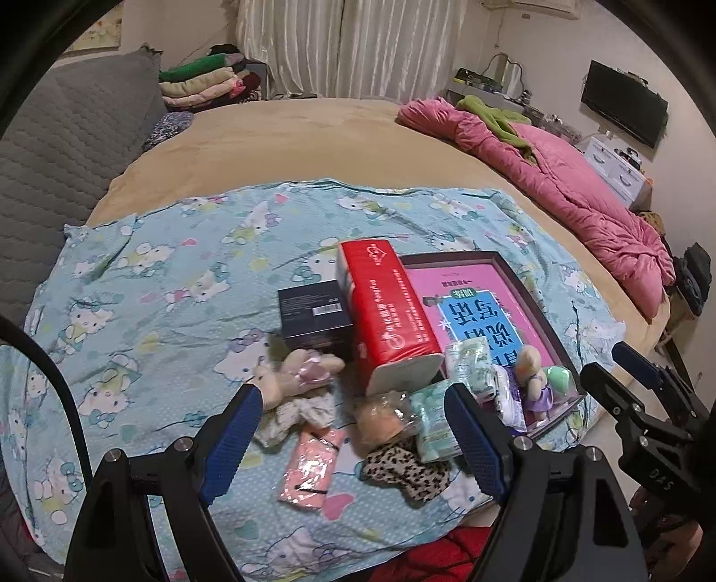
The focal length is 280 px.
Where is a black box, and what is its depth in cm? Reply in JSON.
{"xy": [313, 318], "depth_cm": 29.0}
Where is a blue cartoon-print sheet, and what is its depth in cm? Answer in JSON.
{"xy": [148, 287], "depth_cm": 35.8}
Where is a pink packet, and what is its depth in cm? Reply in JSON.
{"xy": [311, 470], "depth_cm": 23.2}
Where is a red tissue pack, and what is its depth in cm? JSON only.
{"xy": [389, 309], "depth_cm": 27.6}
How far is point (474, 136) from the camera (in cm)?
82.2
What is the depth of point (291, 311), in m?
0.295
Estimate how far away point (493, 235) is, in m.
0.539
